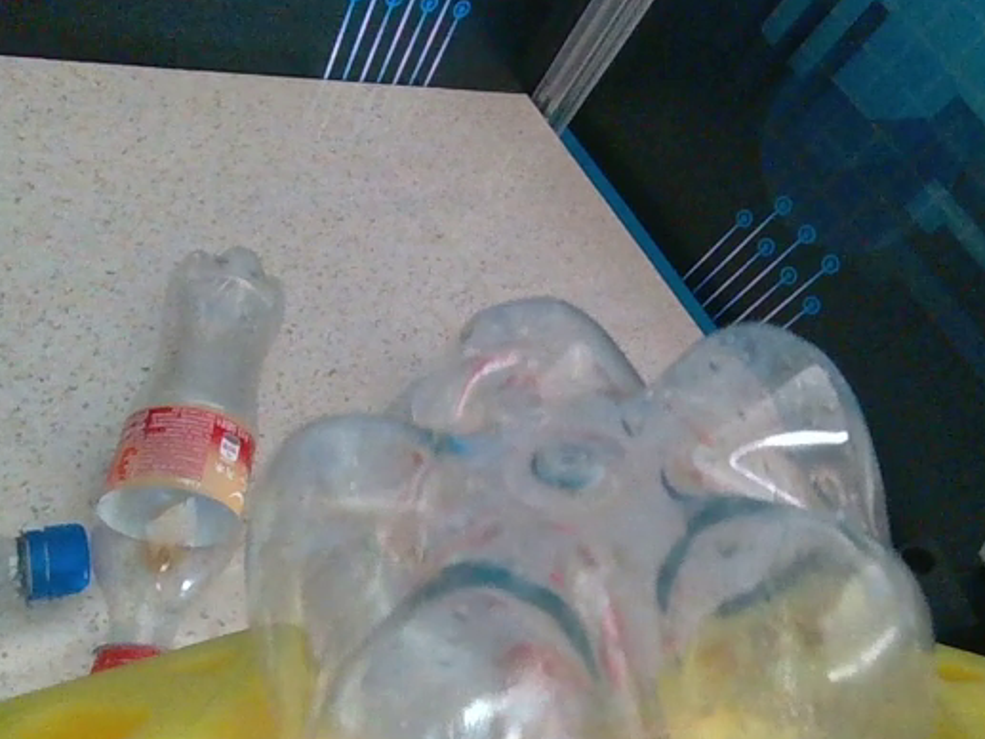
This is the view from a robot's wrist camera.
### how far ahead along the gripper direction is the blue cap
approximately 16.9 centimeters

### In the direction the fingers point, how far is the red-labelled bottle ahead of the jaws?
approximately 21.3 centimeters

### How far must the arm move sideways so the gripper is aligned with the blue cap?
left 21.7 centimeters

